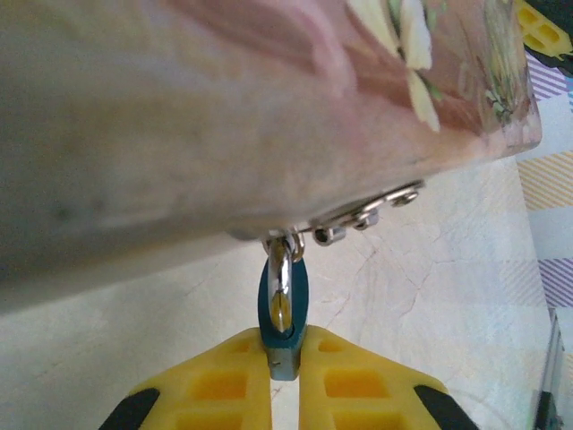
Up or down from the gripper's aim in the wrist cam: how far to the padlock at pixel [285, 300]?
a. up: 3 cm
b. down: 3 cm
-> a
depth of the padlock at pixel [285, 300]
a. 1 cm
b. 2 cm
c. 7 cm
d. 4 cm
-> c
